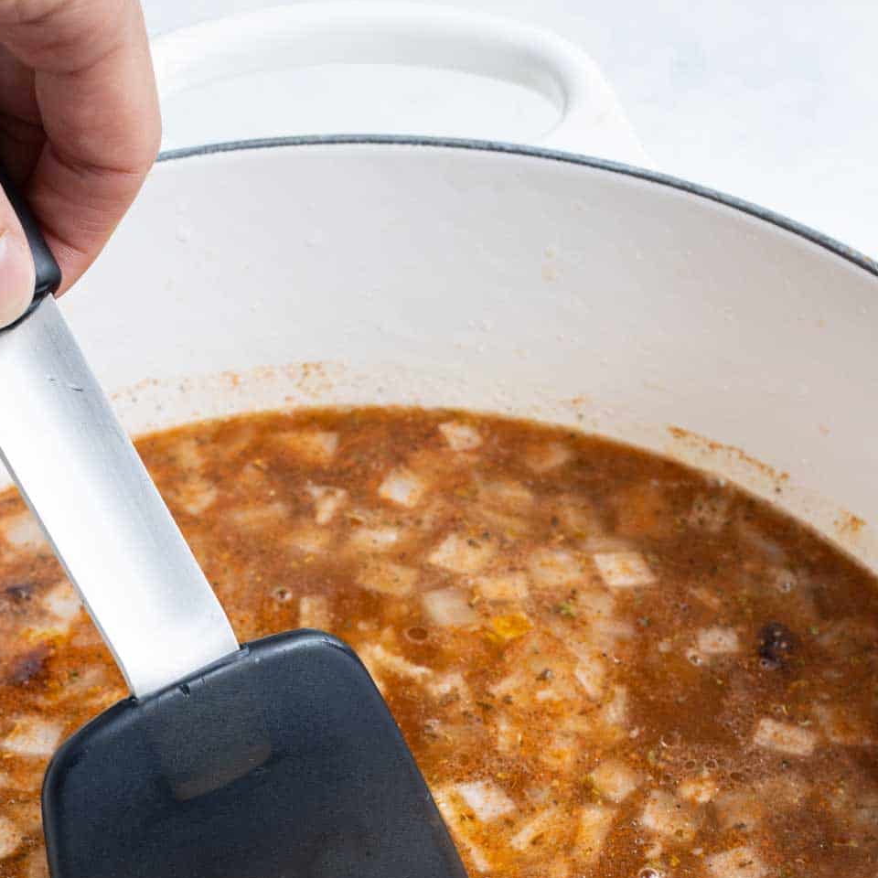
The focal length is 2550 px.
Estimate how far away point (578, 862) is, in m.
0.558
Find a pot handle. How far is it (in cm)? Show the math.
Location: (410, 48)
Edge pixels: (156, 38), (610, 88)
Span in the image = sqrt((610 - 156)^2 + (88 - 38)^2) = 457 px
True span: about 11.0 cm
Depth = focal length * true span / span in the image = 2550 * 11.0 / 457 = 61.4 cm
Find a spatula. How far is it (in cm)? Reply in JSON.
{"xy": [206, 736], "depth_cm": 50.7}
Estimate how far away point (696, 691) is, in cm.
59.3
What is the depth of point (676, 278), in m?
0.627
